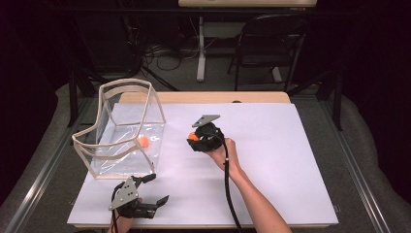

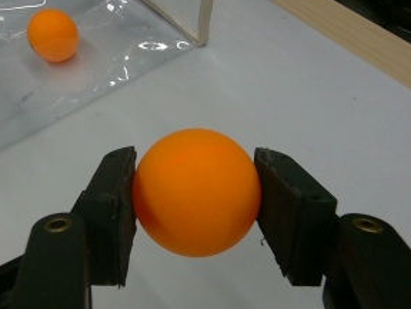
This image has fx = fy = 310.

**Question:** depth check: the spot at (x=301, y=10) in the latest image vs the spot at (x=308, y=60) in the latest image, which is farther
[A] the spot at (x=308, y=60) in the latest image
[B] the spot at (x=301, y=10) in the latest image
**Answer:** [B]

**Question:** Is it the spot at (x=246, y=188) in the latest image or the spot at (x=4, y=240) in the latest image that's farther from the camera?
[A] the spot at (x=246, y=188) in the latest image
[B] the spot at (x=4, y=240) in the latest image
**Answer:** [B]

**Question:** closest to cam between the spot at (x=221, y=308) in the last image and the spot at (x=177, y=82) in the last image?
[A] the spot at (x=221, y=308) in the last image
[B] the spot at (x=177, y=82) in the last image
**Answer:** [A]

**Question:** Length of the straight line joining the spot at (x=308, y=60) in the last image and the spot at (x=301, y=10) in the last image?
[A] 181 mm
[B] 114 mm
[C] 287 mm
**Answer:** [B]

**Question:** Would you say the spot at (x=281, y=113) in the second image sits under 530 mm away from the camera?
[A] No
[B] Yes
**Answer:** [B]

